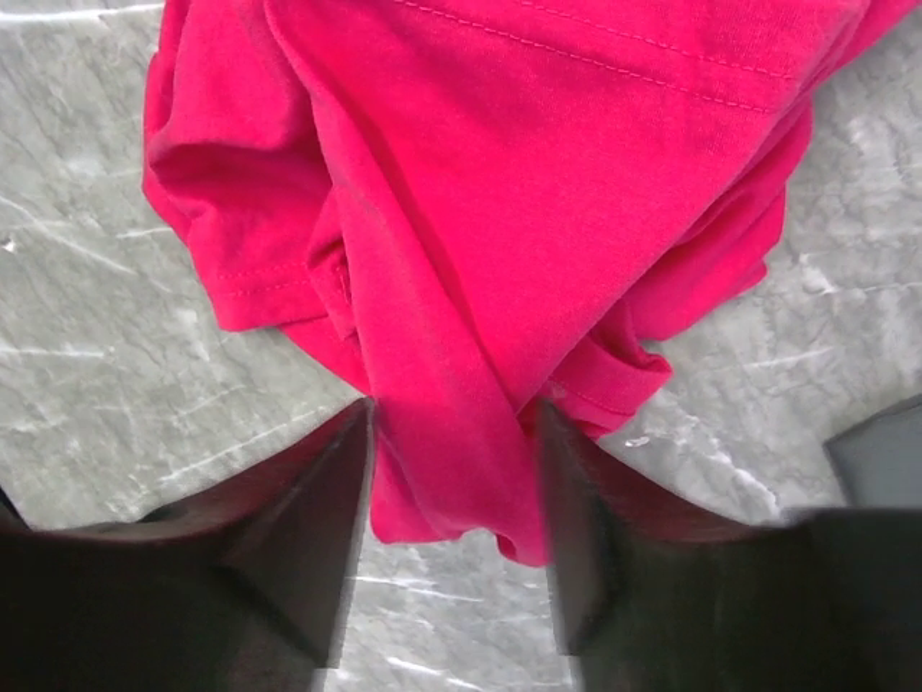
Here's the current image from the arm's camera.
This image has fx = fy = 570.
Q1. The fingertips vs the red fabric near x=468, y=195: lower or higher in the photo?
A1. In the photo, the fingertips appear lower than the red fabric near x=468, y=195.

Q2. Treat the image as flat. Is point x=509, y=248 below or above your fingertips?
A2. In the image, point x=509, y=248 is above the fingertips.

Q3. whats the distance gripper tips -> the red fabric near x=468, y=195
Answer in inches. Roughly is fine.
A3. Looks like 2 inches.

